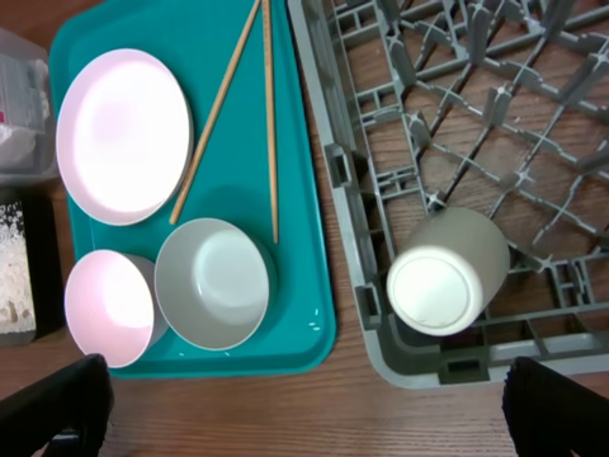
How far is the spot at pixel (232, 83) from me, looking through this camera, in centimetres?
Roughly 40.6cm.
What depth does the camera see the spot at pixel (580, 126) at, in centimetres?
30.1cm from the camera.
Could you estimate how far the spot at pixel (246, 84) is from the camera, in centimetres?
Approximately 40.1cm.
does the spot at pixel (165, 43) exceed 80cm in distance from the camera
no
